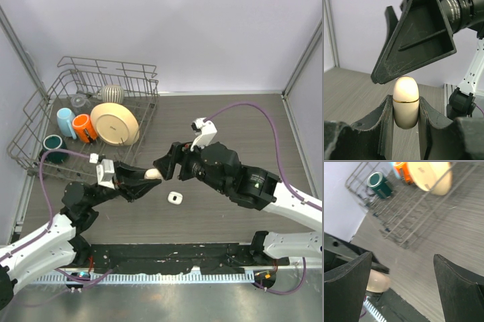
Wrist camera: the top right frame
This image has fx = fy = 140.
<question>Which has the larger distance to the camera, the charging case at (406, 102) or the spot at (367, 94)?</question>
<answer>The spot at (367, 94).</answer>
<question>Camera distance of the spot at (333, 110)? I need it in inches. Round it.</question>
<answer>22 in.</answer>
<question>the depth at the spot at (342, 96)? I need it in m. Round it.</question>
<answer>0.63 m.</answer>
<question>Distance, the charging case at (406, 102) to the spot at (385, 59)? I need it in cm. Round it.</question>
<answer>4 cm.</answer>
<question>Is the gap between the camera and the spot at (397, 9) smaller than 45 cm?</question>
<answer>No.</answer>
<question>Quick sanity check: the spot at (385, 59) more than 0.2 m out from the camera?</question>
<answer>No.</answer>
